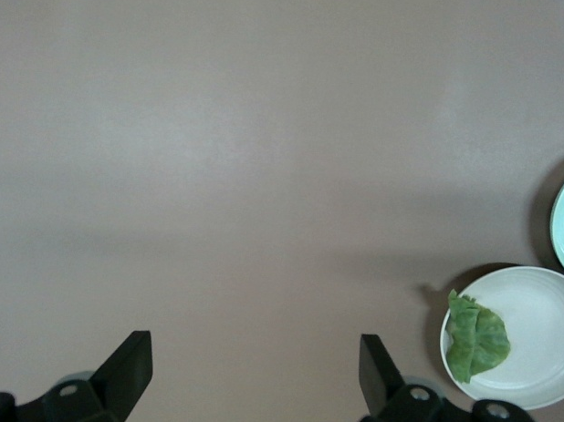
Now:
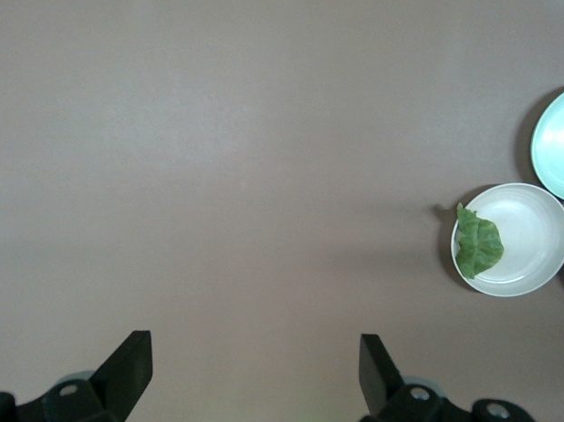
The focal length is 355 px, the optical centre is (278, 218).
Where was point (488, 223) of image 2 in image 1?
[490, 315]
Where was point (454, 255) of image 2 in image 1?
[445, 352]
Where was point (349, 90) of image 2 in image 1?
[317, 136]
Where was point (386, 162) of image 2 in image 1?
[361, 228]
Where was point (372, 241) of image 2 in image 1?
[342, 324]
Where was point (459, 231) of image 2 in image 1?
[452, 321]
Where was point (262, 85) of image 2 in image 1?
[208, 126]
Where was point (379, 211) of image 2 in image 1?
[351, 287]
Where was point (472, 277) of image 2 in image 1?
[467, 380]
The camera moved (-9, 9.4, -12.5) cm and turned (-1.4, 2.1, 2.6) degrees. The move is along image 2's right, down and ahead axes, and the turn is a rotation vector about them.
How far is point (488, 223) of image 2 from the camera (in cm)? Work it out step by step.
In image 1: (490, 315)
Lens distortion: small
With the camera's turn undone = (490, 315) rotated by (1.4, -2.1, -2.6) degrees = (475, 295)
Disparity in y = 295 - 223 = 72 px
Pixels from centre = 295 - 218 = 77 px
Depth = (focal length * move down - pixels from centre * move ahead) / disparity = (355 * 9.4 - 77 * (-12.5)) / 72 = (3337 - (-962.5)) / 72 = 4299.5 / 72 = 59.7 cm
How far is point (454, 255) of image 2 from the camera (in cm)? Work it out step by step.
In image 1: (445, 352)
Lens distortion: small
With the camera's turn undone = (445, 352) rotated by (1.4, -2.1, -2.6) degrees = (434, 333)
Disparity in y = 333 - 255 = 78 px
Pixels from centre = 333 - 218 = 115 px
Depth = (focal length * move down - pixels from centre * move ahead) / disparity = (355 * 9.4 - 115 * (-12.5)) / 78 = (3337 - (-1437.5)) / 78 = 4774.5 / 78 = 61.2 cm
